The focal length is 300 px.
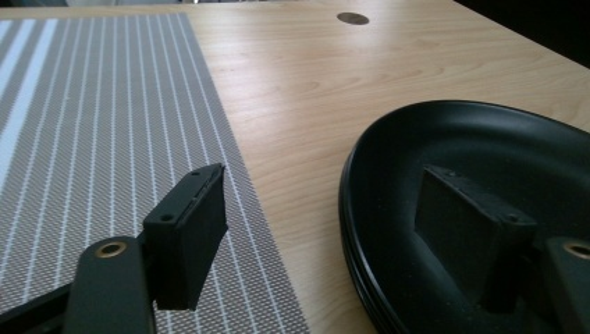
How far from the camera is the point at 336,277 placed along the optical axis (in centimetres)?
17.1

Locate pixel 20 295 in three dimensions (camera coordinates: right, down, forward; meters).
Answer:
(-0.136, 0.063, 0.148)

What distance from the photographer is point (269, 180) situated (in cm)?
21.7

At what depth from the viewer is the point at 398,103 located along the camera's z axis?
0.303 m

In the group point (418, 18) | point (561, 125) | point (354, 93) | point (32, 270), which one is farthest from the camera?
point (418, 18)

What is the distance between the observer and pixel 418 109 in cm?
21.4

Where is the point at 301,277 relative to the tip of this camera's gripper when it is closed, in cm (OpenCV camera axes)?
(-0.6, 5.4, 5.6)

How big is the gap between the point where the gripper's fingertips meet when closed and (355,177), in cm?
6.0

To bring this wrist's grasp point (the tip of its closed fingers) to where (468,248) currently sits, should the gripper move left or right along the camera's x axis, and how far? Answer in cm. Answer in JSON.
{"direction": "right", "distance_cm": 3.5}

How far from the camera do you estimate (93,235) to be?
173 millimetres

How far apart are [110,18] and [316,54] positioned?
265 millimetres

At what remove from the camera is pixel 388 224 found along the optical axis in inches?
6.75

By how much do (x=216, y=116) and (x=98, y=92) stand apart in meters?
0.111

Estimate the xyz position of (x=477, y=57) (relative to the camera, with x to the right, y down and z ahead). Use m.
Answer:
(0.243, -0.146, 0.399)

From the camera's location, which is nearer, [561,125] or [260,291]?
[260,291]

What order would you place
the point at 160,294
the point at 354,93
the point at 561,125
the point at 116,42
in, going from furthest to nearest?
the point at 116,42, the point at 354,93, the point at 561,125, the point at 160,294

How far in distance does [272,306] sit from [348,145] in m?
0.143

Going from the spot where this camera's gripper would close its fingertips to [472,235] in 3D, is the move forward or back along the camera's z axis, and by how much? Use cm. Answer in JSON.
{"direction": "back", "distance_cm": 3.8}

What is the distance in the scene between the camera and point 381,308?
122 mm

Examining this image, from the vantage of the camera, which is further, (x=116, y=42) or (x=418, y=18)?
(x=418, y=18)

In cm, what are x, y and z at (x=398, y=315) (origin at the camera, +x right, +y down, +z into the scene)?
(4.2, 5.9, 12.1)

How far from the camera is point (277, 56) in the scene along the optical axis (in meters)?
0.348

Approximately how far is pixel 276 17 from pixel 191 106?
240 millimetres

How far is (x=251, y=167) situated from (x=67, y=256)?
0.120 meters

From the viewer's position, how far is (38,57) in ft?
0.983

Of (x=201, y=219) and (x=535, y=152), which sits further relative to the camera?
(x=535, y=152)

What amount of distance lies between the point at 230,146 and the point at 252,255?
0.094m
